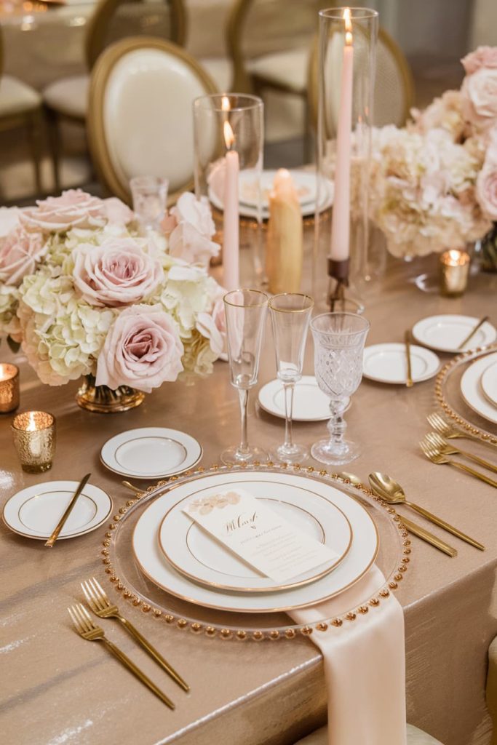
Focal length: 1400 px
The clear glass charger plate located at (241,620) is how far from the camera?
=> 4.8 ft.
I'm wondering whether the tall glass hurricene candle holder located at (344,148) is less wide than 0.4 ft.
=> Yep.
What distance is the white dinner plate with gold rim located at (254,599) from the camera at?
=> 4.8 ft.
